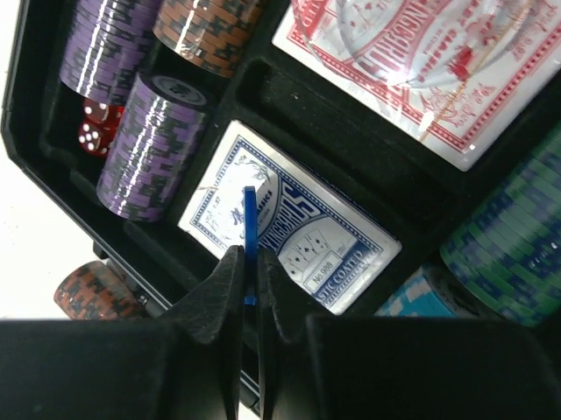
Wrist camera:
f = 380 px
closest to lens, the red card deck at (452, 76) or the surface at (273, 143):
the red card deck at (452, 76)
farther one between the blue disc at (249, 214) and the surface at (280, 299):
the blue disc at (249, 214)
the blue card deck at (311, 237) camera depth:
16.9 cm
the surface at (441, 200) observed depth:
15.7 cm
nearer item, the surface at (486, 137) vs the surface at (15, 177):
the surface at (486, 137)
